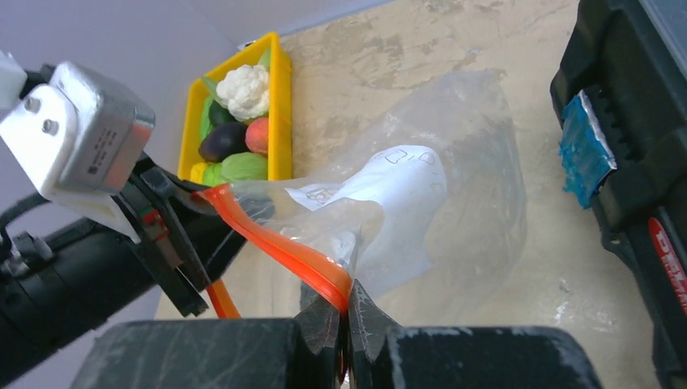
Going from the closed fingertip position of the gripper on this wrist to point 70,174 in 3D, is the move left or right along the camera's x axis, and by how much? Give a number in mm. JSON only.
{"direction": "left", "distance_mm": 106}

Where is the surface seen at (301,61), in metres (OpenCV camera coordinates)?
(-0.093, -0.268, 0.682)

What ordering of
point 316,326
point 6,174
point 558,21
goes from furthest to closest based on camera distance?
point 6,174 > point 558,21 > point 316,326

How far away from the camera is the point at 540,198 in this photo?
37.9cm

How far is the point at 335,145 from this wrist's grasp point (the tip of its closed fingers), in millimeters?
434

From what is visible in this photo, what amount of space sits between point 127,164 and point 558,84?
0.995 ft

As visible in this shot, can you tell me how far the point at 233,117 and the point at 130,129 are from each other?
0.57 meters

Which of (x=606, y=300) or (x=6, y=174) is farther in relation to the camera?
(x=6, y=174)

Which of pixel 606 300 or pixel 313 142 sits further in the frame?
pixel 313 142

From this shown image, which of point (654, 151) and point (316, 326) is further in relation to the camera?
point (654, 151)

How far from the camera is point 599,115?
0.788 feet

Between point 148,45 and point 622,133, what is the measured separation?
773 mm

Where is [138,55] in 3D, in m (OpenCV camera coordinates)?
(-0.405, -0.274, 0.666)

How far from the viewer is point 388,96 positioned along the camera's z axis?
1.764 ft

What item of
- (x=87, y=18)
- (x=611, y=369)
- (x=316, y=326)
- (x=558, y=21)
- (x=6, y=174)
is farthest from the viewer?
(x=87, y=18)

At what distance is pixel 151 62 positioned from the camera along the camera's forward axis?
687mm

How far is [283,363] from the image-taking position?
37mm

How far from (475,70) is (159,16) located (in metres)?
0.63

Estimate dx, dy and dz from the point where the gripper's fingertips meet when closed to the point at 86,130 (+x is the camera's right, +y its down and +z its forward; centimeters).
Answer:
(-9.6, -6.1, -1.6)

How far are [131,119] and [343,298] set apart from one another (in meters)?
0.11

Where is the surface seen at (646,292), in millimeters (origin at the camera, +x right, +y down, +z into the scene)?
(197, 62, 231)

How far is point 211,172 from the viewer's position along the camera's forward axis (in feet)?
1.99

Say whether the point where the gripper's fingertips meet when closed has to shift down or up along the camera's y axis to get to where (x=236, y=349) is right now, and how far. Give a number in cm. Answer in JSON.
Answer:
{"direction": "up", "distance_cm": 2.2}

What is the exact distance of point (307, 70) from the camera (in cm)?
66.3

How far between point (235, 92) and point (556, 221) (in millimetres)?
528

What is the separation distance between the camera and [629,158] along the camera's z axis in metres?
0.22

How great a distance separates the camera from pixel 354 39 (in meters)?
0.62
